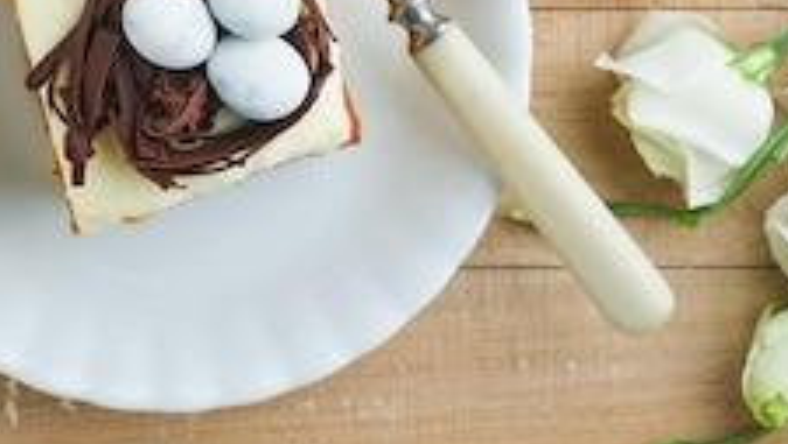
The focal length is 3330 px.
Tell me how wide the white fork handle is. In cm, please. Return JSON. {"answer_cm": 1.5}
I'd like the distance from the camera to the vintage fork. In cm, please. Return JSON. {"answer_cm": 78.9}
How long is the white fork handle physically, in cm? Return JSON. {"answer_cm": 8.6}
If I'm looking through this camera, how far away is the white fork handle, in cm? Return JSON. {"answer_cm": 78.6}
